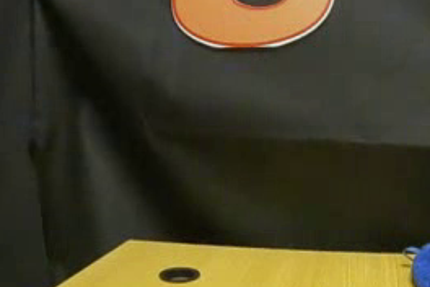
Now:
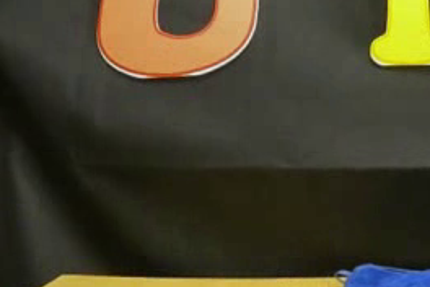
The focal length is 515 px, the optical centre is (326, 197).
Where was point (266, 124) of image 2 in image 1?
[343, 99]
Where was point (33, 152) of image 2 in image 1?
[103, 119]
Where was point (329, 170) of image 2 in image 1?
[404, 148]
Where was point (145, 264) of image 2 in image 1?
[217, 231]
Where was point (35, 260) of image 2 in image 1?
[103, 223]
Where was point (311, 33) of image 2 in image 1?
[389, 10]
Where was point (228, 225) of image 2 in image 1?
[300, 198]
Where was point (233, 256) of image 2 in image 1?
[302, 229]
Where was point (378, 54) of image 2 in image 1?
out of view
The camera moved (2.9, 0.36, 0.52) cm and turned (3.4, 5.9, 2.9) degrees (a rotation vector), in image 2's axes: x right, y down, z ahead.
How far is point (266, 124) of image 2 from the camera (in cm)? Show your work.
Same point in image 1: (343, 99)
Lens distortion: too large to triangulate
Depth by eye: about 73.4 cm
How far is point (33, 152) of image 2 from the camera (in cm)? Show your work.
Same point in image 1: (103, 119)
Lens distortion: too large to triangulate
Depth by eye: about 76.9 cm
